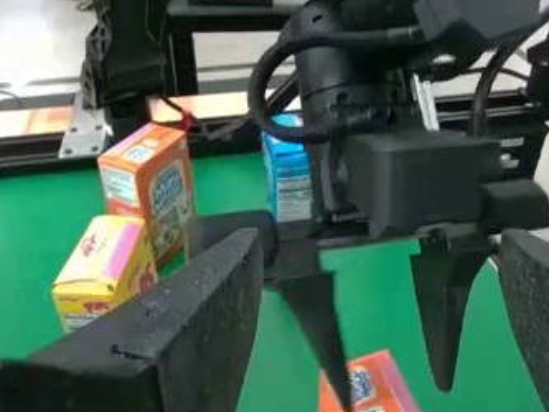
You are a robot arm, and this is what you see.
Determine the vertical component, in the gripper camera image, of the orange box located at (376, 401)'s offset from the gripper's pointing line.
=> 15.3 cm down.
